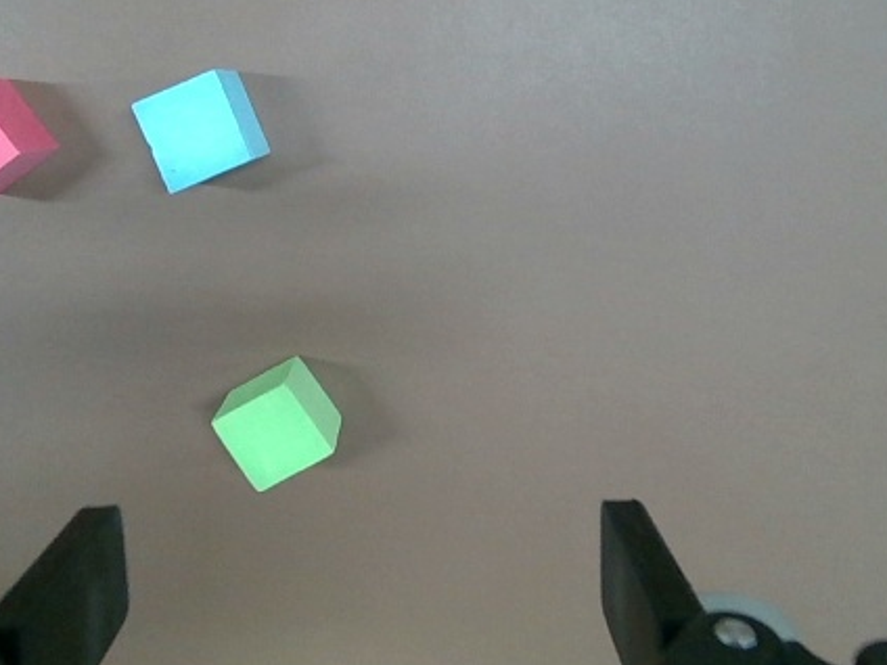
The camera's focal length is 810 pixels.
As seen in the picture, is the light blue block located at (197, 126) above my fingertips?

yes

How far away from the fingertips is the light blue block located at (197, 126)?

0.380 m

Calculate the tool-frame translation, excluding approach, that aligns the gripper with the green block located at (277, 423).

left by 0.079 m, down by 0.117 m

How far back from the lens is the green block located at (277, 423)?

0.532 m

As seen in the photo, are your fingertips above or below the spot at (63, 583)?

above

